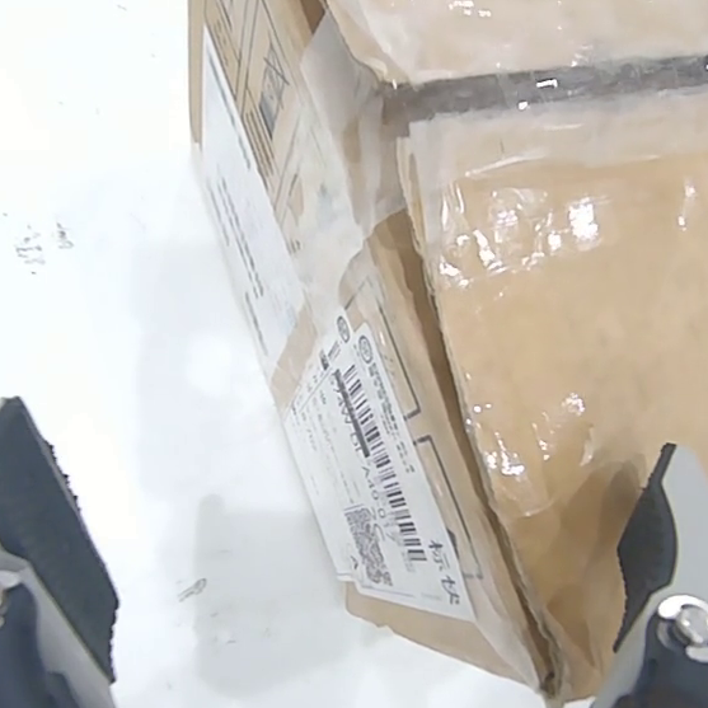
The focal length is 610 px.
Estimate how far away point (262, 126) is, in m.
0.171
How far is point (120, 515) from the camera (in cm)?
25.8
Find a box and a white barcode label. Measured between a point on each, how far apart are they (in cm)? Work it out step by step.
Box: at (606, 122), depth ~ 13.4 cm
White barcode label: at (369, 491), depth ~ 18.5 cm
Difference across the image ~ 10.2 cm
Depth difference = 18.5 - 13.4 = 5.1 cm
Distance = sqrt(difference across the image**2 + depth difference**2) = sqrt(10.2**2 + 5.1**2) = 11.4 cm
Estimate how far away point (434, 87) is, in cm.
11.9
